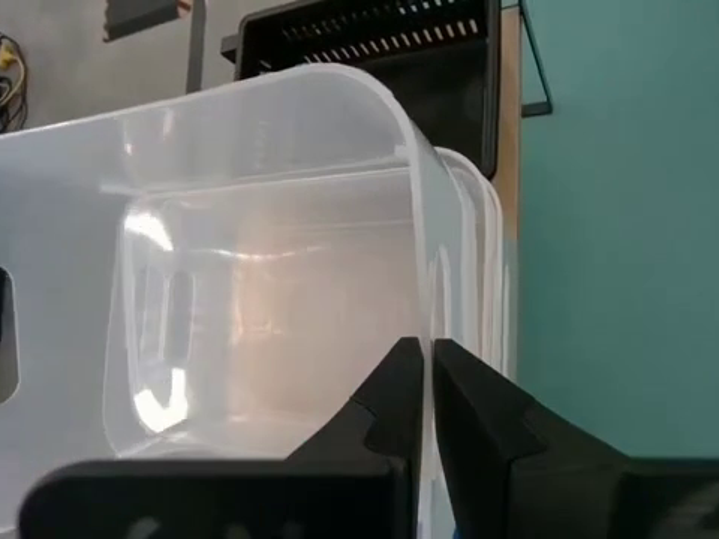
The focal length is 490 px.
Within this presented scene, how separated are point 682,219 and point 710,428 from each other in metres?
0.16

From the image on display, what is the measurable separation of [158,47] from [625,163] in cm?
173.6

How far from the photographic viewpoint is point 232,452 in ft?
0.67

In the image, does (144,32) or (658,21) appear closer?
(658,21)

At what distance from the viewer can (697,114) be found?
360 mm

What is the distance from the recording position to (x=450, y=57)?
30.7 cm

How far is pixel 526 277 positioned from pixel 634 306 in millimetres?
86

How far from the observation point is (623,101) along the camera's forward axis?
0.39 meters

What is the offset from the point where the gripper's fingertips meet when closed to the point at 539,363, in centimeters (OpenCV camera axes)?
(13.5, 5.8, 28.7)

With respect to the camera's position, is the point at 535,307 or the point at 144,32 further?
the point at 144,32

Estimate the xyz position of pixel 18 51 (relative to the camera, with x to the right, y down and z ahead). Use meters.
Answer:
(-1.450, -0.929, 2.133)

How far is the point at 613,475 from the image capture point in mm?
37

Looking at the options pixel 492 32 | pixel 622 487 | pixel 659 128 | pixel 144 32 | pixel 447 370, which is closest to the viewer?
pixel 622 487

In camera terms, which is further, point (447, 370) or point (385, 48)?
point (385, 48)

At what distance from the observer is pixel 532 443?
6.0 cm

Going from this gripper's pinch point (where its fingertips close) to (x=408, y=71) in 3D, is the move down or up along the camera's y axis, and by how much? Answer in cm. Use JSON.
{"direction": "up", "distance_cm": 15.2}

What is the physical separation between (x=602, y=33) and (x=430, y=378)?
422 millimetres

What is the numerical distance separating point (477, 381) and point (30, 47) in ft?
8.60

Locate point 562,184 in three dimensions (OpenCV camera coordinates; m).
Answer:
(0.172, -0.071, 0.401)

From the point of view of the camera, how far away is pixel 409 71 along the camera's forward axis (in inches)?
12.62

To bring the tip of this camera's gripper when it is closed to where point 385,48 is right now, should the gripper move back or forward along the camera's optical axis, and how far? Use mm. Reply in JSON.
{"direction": "forward", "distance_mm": 209}

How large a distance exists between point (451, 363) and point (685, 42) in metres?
0.42

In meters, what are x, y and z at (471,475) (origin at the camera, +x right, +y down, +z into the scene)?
(0.017, 0.031, 0.073)

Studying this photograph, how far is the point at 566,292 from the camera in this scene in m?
0.39

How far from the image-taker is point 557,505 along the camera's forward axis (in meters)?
0.05

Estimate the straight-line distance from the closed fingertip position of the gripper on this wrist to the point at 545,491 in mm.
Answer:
60

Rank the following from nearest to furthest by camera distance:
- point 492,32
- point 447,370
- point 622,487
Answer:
point 622,487 < point 447,370 < point 492,32
